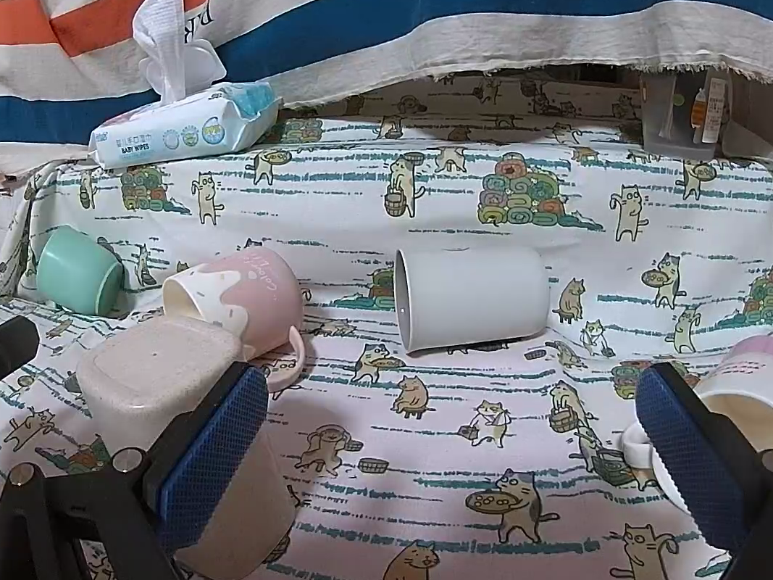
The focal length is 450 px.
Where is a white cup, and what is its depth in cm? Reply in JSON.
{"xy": [454, 295], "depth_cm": 31.5}
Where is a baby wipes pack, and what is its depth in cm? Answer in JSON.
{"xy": [225, 118], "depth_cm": 36.9}
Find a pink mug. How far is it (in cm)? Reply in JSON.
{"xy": [249, 291], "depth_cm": 28.9}
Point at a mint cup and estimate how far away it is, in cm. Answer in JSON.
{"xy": [80, 275], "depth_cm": 35.8}
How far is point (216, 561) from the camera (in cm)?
12.9
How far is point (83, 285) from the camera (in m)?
0.359
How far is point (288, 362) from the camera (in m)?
0.322
